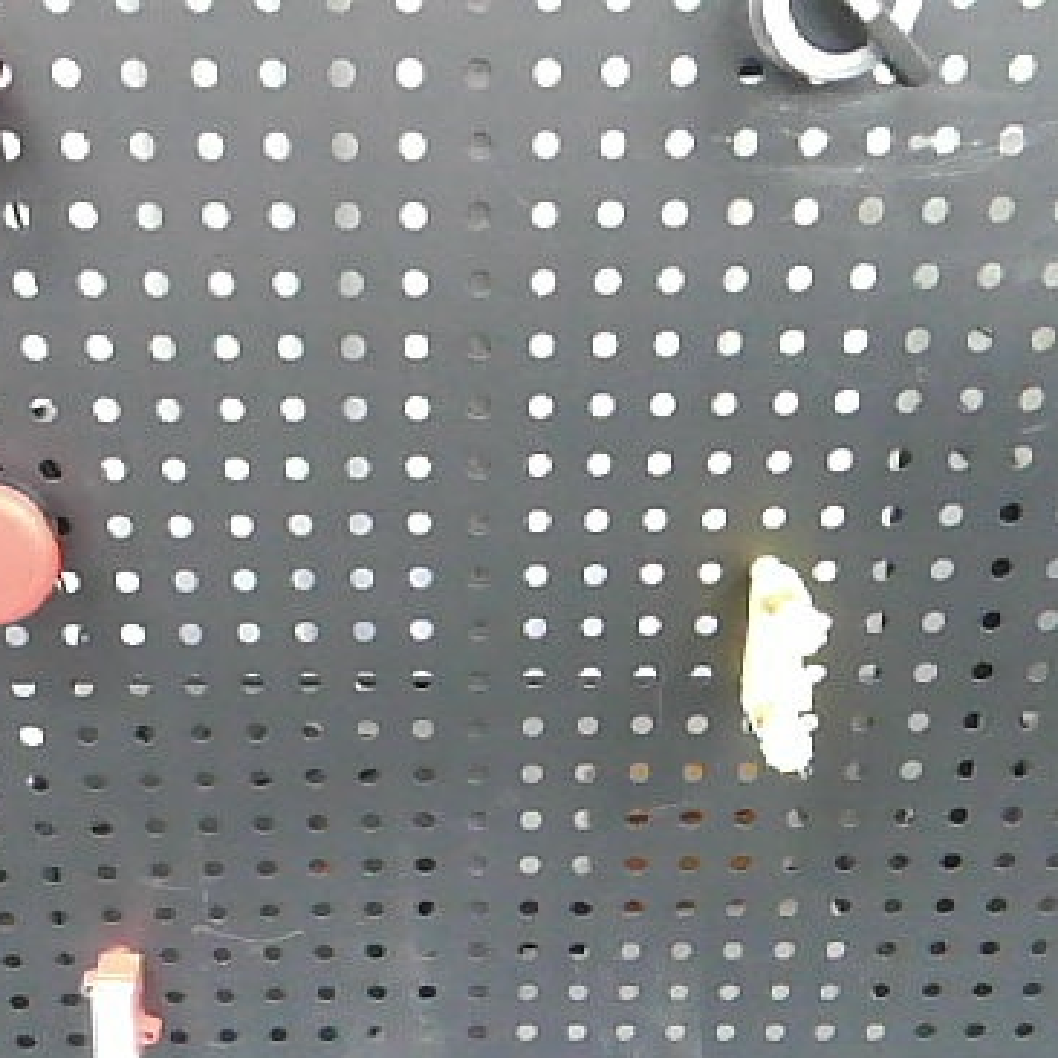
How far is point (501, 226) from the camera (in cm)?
34.5
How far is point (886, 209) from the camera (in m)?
0.35
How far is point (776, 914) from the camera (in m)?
0.43
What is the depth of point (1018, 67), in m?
0.33
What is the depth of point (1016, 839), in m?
0.43
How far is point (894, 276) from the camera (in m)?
0.35
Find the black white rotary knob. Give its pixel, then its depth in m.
(802, 56), 0.319 m
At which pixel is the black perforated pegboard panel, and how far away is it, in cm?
(417, 409), 36.5 cm
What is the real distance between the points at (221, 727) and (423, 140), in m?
0.17
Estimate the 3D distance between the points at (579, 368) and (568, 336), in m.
0.009
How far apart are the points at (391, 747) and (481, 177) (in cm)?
15.8
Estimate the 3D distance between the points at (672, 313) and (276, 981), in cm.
23.4
